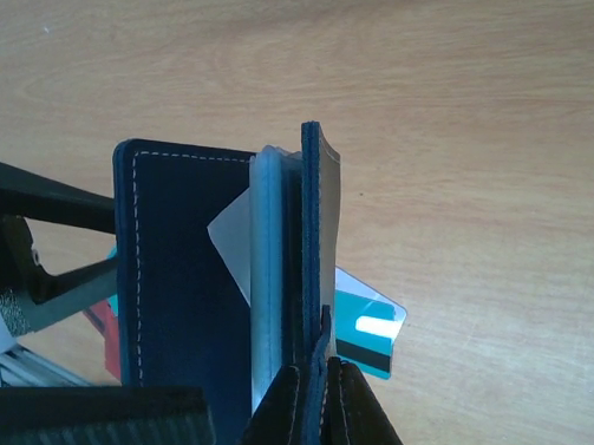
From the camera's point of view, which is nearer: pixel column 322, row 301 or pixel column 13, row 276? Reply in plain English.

The closer one is pixel column 322, row 301.

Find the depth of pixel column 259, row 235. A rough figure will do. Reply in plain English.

The depth is 10 centimetres.

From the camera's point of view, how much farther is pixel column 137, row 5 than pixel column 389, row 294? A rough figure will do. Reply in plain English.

Around 9 centimetres deeper.

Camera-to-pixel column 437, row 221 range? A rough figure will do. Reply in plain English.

Pixel column 437, row 221 sits about 26 centimetres away.

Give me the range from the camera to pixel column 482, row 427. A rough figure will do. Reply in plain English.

Looks like 27 centimetres.

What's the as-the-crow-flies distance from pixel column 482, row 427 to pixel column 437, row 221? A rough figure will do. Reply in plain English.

My estimate is 13 centimetres.

